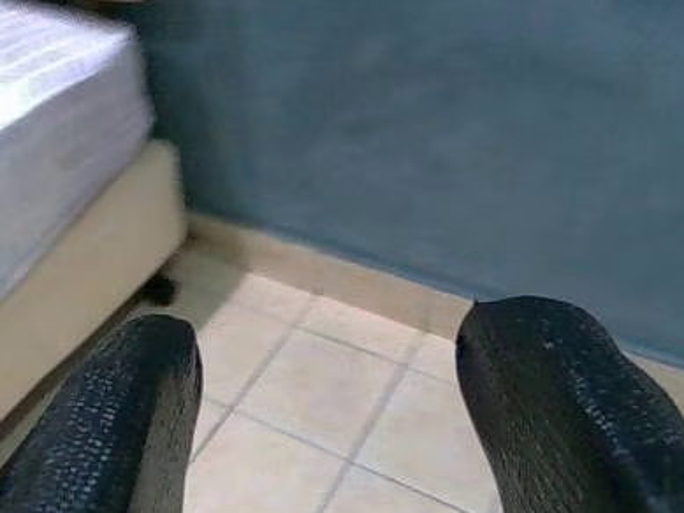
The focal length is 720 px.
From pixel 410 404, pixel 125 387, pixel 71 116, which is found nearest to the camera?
pixel 125 387

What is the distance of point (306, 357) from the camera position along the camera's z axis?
1.065 meters

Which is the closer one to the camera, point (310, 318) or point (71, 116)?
point (71, 116)

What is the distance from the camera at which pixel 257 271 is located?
3.960 feet

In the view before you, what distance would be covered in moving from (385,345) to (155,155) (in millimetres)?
438

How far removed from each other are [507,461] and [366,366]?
0.974m

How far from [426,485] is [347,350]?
0.243 meters

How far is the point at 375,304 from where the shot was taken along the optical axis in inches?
44.16

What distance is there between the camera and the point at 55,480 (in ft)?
0.190

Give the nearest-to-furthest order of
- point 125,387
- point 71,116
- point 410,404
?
point 125,387
point 71,116
point 410,404

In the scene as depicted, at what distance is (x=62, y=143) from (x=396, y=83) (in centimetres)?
40.6

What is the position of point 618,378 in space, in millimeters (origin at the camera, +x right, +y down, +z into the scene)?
(27, 12, 73)

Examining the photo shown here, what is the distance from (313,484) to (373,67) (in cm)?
52.8

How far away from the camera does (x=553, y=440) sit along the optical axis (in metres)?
0.072

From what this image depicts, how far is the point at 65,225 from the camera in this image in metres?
0.869

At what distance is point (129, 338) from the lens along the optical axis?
0.083 metres

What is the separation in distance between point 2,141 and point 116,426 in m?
0.782

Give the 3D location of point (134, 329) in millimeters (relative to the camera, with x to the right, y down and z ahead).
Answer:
(-26, 9, 87)

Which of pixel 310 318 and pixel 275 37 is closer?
pixel 275 37

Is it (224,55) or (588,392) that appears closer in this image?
(588,392)

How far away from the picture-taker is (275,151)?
1039mm

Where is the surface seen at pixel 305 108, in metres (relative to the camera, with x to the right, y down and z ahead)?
(-0.051, -0.198, 0.963)

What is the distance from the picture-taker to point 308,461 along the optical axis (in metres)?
0.936
